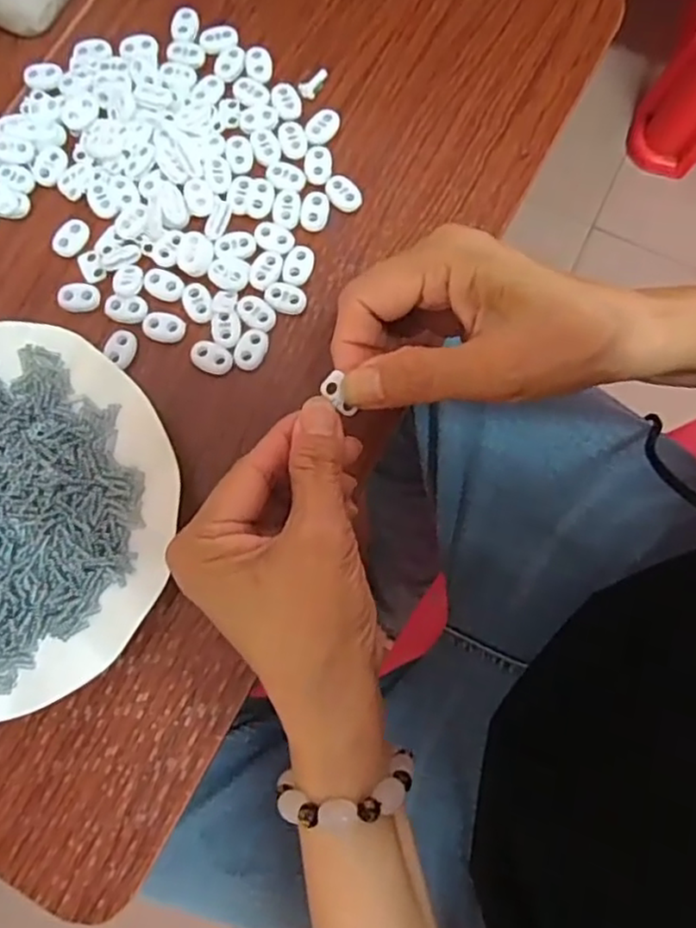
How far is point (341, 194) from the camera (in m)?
0.36
